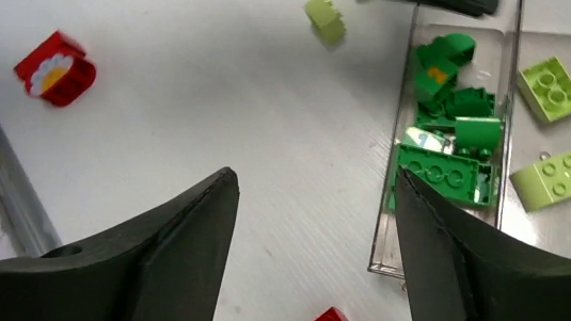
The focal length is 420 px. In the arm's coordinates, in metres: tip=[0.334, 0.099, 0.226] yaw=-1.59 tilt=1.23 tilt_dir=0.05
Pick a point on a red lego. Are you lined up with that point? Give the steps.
Red lego: pixel (57, 73)
Spot straight below the gripper: (371, 235)
Error right in the image: about -0.316 m
Error up in the image: about 0.160 m
Image right, in the arm's axes = (cos(yaw), sin(yaw)) = (cos(-1.59), sin(-1.59)) = (-0.019, -1.000)
Image up, in the arm's axes = (-sin(yaw), cos(yaw)) = (1.000, -0.019)
Move = error right * image right + error up * image up = -0.316 * (-0.019, -1.000) + 0.160 * (1.000, -0.019) = (0.166, 0.313) m
Goal = tip + move = (0.334, 0.099) + (0.166, 0.313) = (0.500, 0.412) m
Distance to move = sqrt(0.166^2 + 0.313^2) = 0.354 m
Lined up (within 0.02 m)? 0.354 >= 0.02, so no
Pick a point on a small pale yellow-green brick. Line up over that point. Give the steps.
Small pale yellow-green brick: pixel (324, 16)
Spot straight below the gripper: (371, 235)
Error right in the image: about -0.036 m
Error up in the image: about 0.190 m
Image right, in the arm's axes = (cos(yaw), sin(yaw)) = (cos(-1.59), sin(-1.59)) = (-0.019, -1.000)
Image up, in the arm's axes = (-sin(yaw), cos(yaw)) = (1.000, -0.019)
Move = error right * image right + error up * image up = -0.036 * (-0.019, -1.000) + 0.190 * (1.000, -0.019) = (0.191, 0.032) m
Goal = tip + move = (0.334, 0.099) + (0.191, 0.032) = (0.525, 0.131) m
Distance to move = sqrt(0.191^2 + 0.032^2) = 0.194 m
Already lined up (within 0.02 m)? 0.194 >= 0.02, so no
